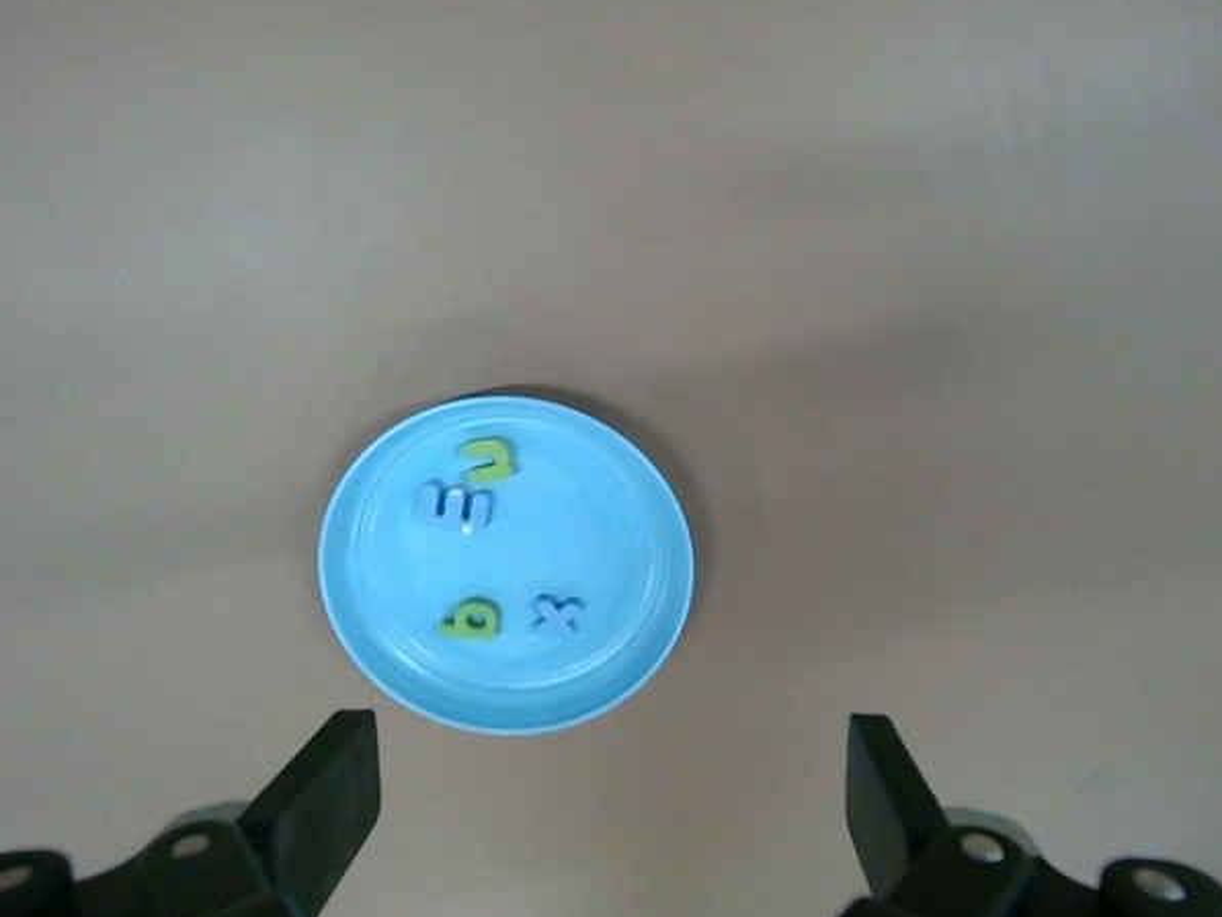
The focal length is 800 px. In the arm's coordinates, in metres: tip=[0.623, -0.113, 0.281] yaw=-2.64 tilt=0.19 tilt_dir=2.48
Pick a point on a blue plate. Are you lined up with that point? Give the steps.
Blue plate: pixel (507, 546)
Where the gripper would land: (604, 444)
Error right in the picture ≈ -0.057 m
Error up in the picture ≈ -0.061 m
Picture right, in the arm's axes = (cos(yaw), sin(yaw)) = (cos(-2.64), sin(-2.64)) = (-0.877, -0.481)
Picture up, in the arm's axes = (-sin(yaw), cos(yaw)) = (0.481, -0.877)
Move = error right × picture right + error up × picture up = -0.057 × (-0.877, -0.481) + (-0.061) × (0.481, -0.877) = (0.021, 0.081) m
Target = tip + move = (0.623, -0.113) + (0.021, 0.081) = (0.644, -0.032) m
Length of the move = √(0.021² + 0.081²) = 0.084 m
Lined up (within 0.02 m)? 0.084 ≥ 0.02, so no
